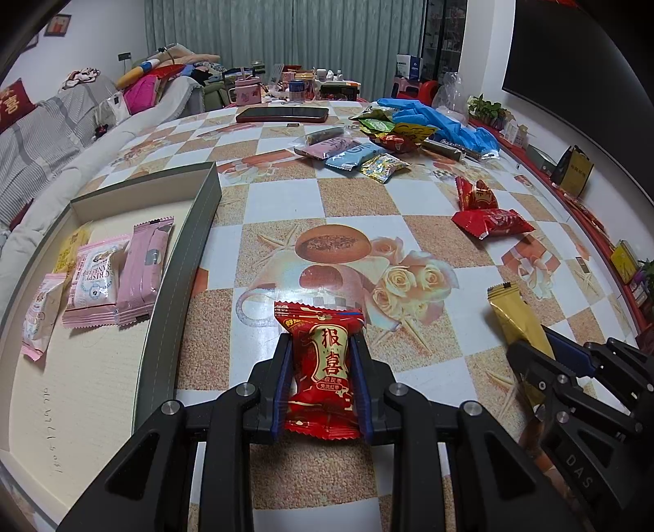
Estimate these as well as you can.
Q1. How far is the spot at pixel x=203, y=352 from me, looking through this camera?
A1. 0.123 m.

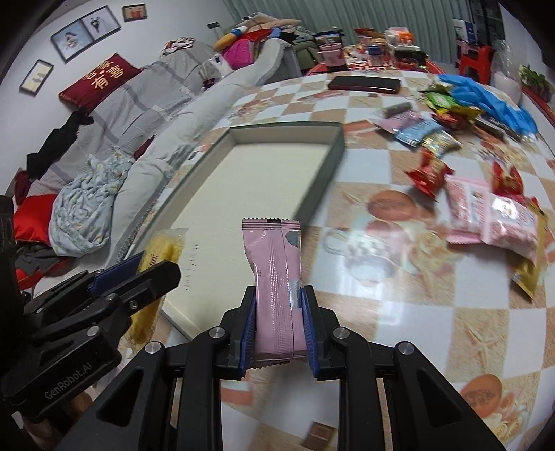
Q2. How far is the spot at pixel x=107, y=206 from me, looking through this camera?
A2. 0.689 m.

